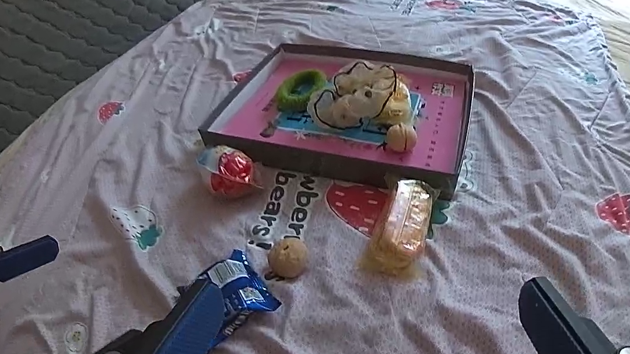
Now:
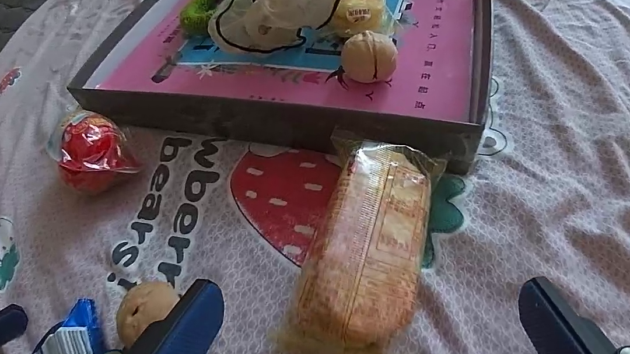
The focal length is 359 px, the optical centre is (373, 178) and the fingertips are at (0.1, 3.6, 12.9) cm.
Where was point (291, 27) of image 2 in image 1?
[357, 116]
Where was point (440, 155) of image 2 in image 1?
[437, 188]
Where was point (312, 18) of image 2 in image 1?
[370, 113]
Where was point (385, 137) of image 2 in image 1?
[411, 177]
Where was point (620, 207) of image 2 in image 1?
[533, 216]
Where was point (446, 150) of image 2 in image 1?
[440, 186]
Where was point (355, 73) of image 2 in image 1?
[394, 146]
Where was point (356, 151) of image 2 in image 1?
[398, 182]
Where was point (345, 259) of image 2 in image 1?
[396, 224]
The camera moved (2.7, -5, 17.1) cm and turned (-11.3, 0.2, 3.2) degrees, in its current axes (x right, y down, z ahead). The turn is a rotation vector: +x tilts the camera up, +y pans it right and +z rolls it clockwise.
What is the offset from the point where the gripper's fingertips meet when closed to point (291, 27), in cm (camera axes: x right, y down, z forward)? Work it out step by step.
Same point in image 1: (357, 116)
Lens distortion: too large to triangulate
Depth ≈ 20.6 cm
Right of the camera ≈ -5.1 cm
Down from the camera ≈ -9.5 cm
From the fingertips = (right, down, depth) − fingertips = (-5.1, -9.5, 20.6) − (0.1, 3.6, 12.9) = (-5.2, -13.1, 7.7) cm
Would the fingertips close on that exact spot? no
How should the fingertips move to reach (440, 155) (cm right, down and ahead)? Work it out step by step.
Same point in image 1: (437, 188)
Lens distortion: small
Corrected for the turn = (437, 188) rotated by (11.3, -0.2, -3.2) degrees = (435, 113)
Shift in y = 113 − 155 = -42 px
Pixels from centre = 113 − 178 = -65 px
Depth = (focal length × move down − pixels from centre × move ahead) / shift = (359 × (-5) − (-65) × 17.1) / (-42) = (-1795 − (-1111.5)) / (-42) = -683.5 / (-42) = 16.3 cm
Right of the camera = (x − centre x) × depth / focal length = (440 − 373) × 16.3 / 359 = 3.0 cm
Down from the camera = (y − centre y) × depth / focal length = (155 − 178) × 16.3 / 359 = -1.0 cm
From the fingertips = (right, down, depth) − fingertips = (3.0, -1.0, 16.3) − (0.1, 3.6, 12.9) = (2.9, -4.6, 3.4) cm
Would the fingertips close on that exact spot? no
